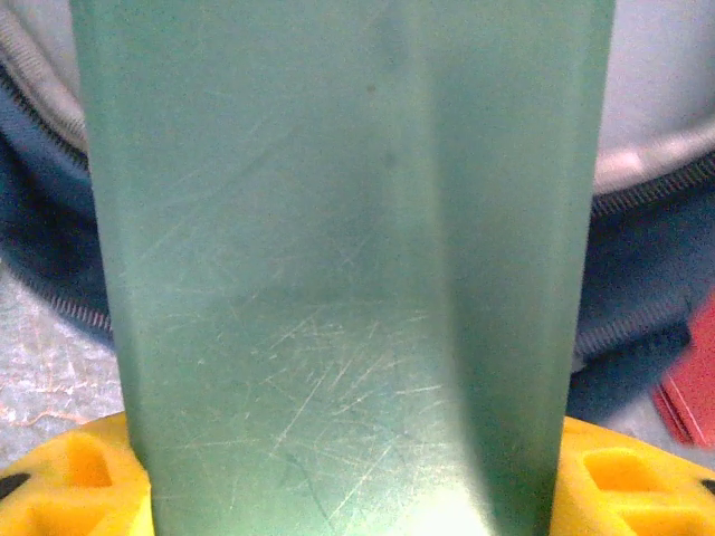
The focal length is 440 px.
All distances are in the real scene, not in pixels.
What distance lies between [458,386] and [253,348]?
0.098 ft

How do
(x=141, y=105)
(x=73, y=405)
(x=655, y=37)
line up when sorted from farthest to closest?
1. (x=73, y=405)
2. (x=655, y=37)
3. (x=141, y=105)

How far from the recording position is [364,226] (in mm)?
58

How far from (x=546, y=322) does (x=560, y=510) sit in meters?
0.026

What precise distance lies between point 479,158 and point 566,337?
2.9 centimetres

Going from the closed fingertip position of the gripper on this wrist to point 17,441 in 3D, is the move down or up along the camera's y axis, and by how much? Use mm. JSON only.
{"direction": "down", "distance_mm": 65}

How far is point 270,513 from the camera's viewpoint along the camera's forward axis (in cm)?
6.5

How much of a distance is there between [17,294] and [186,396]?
25.0 cm

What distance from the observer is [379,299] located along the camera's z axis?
0.060m

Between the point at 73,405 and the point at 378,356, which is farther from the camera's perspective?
the point at 73,405

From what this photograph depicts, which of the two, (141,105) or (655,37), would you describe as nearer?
(141,105)

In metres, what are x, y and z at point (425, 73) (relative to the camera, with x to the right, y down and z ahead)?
(0.008, -0.024, 0.054)

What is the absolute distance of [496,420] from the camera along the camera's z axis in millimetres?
64

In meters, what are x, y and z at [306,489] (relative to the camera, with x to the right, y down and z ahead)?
(-0.008, 0.034, 0.065)

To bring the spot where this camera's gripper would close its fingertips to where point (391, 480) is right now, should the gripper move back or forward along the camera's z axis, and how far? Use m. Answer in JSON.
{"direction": "back", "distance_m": 0.029}

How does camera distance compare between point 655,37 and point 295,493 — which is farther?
point 655,37

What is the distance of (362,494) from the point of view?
65 millimetres

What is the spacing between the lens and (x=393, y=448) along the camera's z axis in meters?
0.064

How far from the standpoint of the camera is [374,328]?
0.061 meters

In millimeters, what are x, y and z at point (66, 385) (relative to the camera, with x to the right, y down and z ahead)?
(-164, 67, 240)

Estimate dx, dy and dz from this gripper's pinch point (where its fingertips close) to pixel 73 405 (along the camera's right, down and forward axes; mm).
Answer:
(-160, 43, 146)

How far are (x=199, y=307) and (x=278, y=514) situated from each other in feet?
0.110

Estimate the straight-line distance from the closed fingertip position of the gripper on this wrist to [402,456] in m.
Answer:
0.030

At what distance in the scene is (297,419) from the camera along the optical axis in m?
0.063

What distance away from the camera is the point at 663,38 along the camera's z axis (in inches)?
5.85

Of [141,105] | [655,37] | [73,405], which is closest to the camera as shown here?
[141,105]
